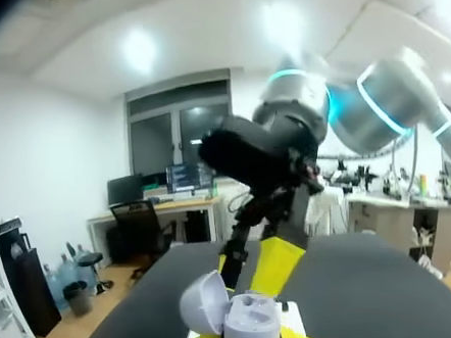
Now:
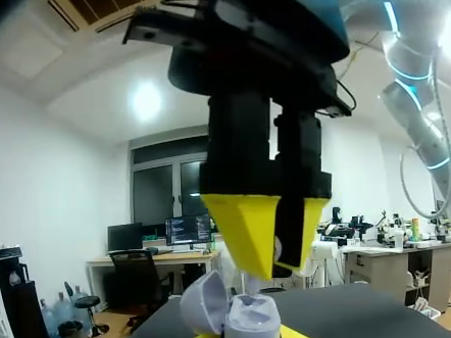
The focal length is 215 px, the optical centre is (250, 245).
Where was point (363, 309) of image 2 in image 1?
[372, 261]
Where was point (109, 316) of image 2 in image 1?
[113, 271]
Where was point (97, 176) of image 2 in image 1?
[93, 132]
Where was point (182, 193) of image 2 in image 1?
[182, 140]
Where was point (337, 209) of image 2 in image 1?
[342, 159]
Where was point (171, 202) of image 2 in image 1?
[171, 150]
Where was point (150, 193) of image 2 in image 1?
[149, 142]
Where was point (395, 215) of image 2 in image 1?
[401, 170]
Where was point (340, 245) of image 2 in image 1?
[345, 193]
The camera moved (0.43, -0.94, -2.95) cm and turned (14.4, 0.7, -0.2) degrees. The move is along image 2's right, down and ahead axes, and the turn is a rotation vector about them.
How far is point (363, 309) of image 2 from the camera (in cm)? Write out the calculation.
Match in image 1: (372, 261)
Lens distortion: too large to triangulate
Depth ≈ 46.7 cm
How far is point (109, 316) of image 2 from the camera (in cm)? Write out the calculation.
Match in image 1: (113, 271)
Lens distortion: too large to triangulate
Depth ≈ 225.2 cm
